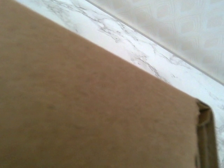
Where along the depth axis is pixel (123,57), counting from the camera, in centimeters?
26 cm.
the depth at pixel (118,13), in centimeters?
Roughly 32 cm from the viewpoint.
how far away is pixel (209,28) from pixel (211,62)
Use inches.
Looks like 4 in.
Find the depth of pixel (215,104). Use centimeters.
29 cm from the camera.
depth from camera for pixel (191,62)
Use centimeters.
The camera is 34 cm from pixel (191,62).
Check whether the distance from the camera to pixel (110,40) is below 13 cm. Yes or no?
no
